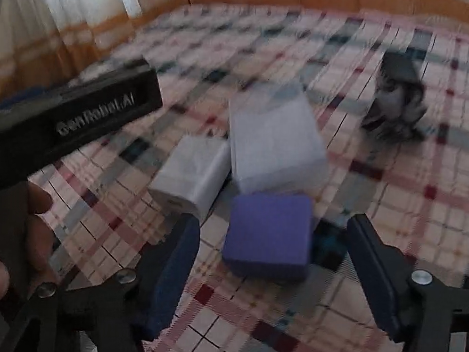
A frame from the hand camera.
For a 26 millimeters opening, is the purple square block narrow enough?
No.
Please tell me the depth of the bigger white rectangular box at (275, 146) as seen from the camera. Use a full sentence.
The camera sees the bigger white rectangular box at (275, 146) at a depth of 161 millimeters.
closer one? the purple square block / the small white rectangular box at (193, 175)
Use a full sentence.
Checking the purple square block against the small white rectangular box at (193, 175), the one with less depth is the purple square block.
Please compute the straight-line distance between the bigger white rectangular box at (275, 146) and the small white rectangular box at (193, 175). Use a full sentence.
The direct distance between the bigger white rectangular box at (275, 146) and the small white rectangular box at (193, 175) works out to 50 millimeters.
